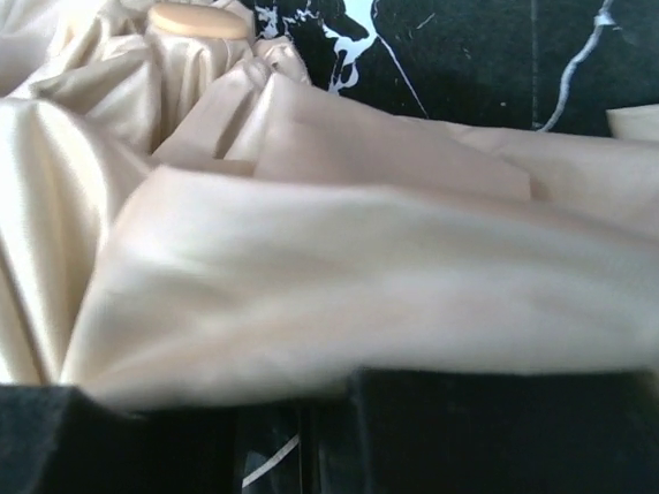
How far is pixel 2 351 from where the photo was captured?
0.220 ft

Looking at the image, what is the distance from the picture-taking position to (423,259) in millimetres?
63

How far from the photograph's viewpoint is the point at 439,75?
5.40 inches

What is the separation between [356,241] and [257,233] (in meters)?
0.01

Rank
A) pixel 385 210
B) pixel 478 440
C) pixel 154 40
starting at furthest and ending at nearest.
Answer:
pixel 154 40 → pixel 385 210 → pixel 478 440

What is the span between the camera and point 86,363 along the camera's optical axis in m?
0.06

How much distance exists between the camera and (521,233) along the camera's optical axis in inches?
2.48

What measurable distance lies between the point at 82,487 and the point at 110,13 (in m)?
0.12

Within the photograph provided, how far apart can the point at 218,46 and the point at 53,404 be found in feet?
0.35

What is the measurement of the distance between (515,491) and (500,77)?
121mm

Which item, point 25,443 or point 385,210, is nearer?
point 25,443

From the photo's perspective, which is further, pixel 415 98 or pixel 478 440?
pixel 415 98

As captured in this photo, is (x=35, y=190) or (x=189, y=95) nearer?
(x=35, y=190)

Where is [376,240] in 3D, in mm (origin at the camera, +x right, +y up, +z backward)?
(6, 1, -63)

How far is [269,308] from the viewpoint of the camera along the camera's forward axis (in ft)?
0.21

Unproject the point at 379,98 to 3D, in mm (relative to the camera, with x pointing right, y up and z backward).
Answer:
(15, 44, -148)

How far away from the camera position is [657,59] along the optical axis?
115 millimetres

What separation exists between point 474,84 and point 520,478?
0.399ft

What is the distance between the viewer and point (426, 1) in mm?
130

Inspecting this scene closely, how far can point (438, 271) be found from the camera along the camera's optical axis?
6.3cm

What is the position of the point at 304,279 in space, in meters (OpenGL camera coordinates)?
(-0.003, -0.004, -0.064)

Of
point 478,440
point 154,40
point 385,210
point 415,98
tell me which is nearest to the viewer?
point 478,440

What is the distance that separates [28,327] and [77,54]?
0.08m
